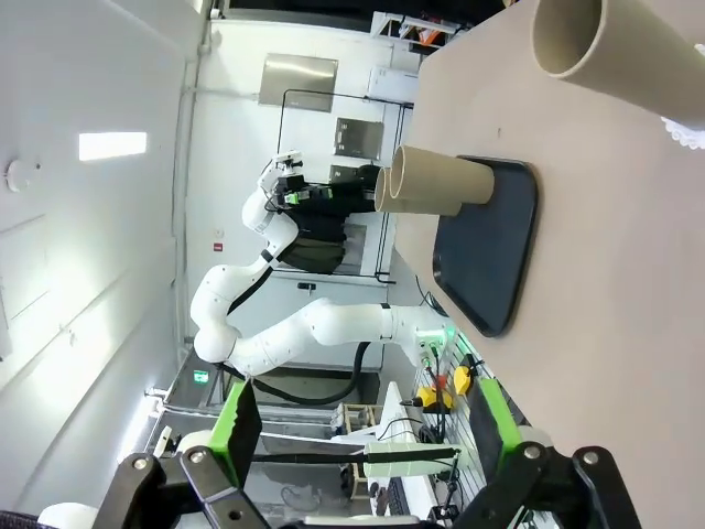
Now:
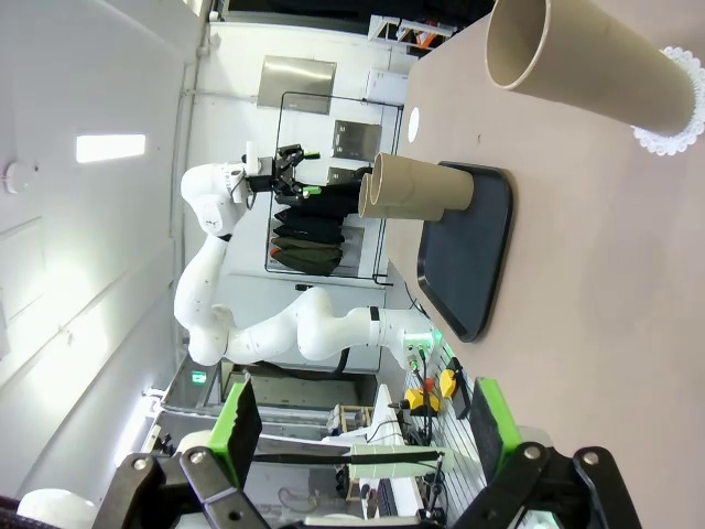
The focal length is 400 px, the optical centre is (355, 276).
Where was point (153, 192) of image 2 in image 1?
[155, 190]
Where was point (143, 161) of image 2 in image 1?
[145, 159]
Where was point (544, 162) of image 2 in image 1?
[571, 155]
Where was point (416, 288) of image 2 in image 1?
[432, 283]
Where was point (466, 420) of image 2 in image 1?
hidden
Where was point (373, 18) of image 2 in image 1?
[376, 14]
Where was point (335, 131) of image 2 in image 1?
[337, 129]
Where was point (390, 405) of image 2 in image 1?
[401, 402]
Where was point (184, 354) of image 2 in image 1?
[186, 353]
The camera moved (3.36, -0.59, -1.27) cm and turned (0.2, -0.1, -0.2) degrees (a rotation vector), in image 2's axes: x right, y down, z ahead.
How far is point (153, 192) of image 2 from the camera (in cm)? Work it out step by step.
In image 1: (155, 190)
Lens distortion: too large to triangulate
Estimated depth ~ 329.6 cm
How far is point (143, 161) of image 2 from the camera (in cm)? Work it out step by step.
In image 1: (145, 159)
Lens distortion: too large to triangulate
Estimated depth ~ 300.1 cm
